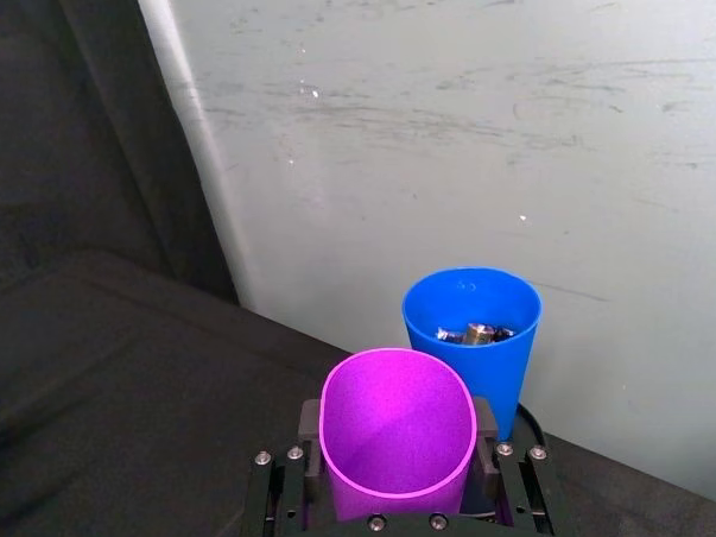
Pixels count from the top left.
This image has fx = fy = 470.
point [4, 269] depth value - 70 centimetres
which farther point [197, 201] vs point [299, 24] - Point [197, 201]
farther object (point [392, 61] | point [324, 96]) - Point [324, 96]
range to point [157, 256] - 84 centimetres
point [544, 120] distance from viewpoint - 49 centimetres
